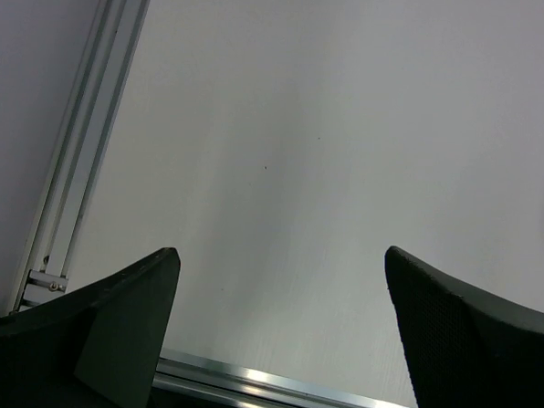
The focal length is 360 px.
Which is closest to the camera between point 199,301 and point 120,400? point 120,400
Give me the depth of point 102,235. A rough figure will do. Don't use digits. forty-seven centimetres
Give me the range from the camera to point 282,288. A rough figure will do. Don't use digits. forty-six centimetres
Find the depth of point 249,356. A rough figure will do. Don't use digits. forty-five centimetres
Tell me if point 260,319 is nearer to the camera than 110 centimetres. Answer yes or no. yes
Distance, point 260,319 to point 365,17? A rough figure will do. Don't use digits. forty-four centimetres
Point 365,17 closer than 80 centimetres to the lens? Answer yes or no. yes
